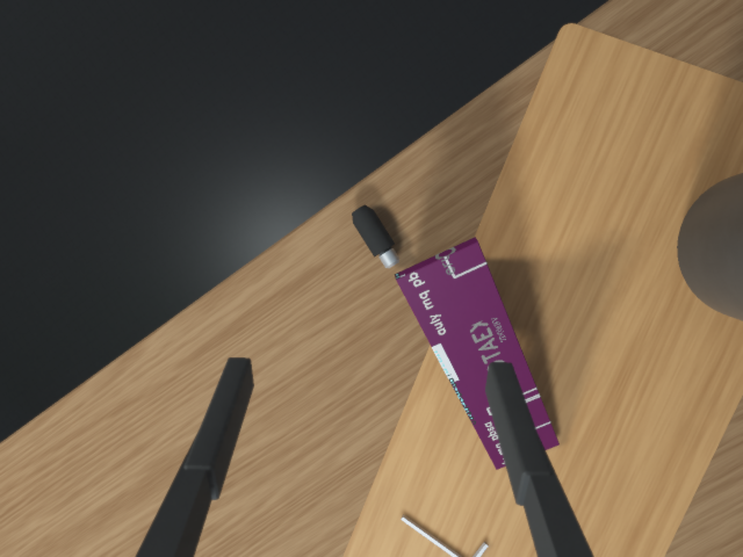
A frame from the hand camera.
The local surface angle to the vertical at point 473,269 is 60°.
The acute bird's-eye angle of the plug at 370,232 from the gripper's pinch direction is 56°.
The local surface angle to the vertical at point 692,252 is 4°.
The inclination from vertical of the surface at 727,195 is 4°.
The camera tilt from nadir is 7°.
